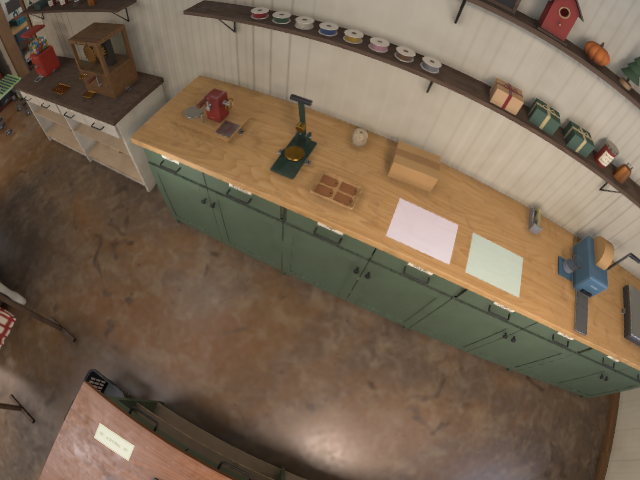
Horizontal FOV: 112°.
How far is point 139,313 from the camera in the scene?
1904 millimetres

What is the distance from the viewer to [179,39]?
155.5 cm

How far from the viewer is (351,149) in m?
1.549

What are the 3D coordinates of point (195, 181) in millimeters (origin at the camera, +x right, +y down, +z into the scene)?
(-653, -307, 1614)

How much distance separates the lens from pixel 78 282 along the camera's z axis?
6.324 ft

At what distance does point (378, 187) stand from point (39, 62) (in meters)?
2.873

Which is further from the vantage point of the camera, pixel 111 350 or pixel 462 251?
pixel 111 350

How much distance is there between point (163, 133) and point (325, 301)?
1.408 metres

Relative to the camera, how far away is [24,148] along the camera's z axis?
96.59 inches

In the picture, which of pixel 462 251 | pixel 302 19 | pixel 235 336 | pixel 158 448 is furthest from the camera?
pixel 235 336

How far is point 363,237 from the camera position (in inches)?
52.05

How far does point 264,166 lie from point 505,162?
3.808 feet

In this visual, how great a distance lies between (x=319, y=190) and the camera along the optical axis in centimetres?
139.2

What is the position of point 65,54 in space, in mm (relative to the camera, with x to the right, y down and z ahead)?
(-2307, -1681, 1990)

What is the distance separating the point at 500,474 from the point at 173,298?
100.59 inches

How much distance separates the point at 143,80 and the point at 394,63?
5.676ft

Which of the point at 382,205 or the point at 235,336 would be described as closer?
the point at 382,205

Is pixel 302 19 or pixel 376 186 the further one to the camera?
pixel 376 186

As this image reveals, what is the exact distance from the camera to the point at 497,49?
39.03 inches

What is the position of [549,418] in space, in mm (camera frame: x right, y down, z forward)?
(1751, 1362, 1804)

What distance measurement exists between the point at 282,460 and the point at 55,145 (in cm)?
349.3

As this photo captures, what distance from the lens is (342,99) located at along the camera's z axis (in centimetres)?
153.8

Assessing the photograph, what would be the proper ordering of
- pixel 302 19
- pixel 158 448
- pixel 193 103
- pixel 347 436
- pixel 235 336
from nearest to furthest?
pixel 158 448 < pixel 302 19 < pixel 193 103 < pixel 347 436 < pixel 235 336
